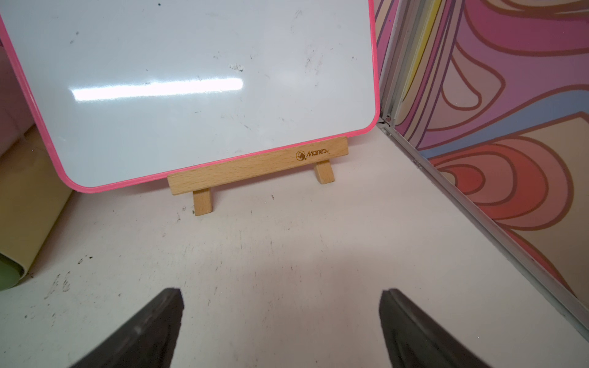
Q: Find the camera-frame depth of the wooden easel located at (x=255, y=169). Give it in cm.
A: I'd say 23.5 centimetres.
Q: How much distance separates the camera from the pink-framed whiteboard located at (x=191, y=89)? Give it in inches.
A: That's 8.2 inches.
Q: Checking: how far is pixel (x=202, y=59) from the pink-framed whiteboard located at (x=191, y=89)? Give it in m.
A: They're about 0.030 metres apart.
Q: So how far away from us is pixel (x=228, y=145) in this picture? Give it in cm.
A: About 22.6 centimetres from the camera.
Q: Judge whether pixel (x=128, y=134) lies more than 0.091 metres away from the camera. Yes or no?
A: Yes.
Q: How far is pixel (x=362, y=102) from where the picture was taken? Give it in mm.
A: Around 249 millimetres.
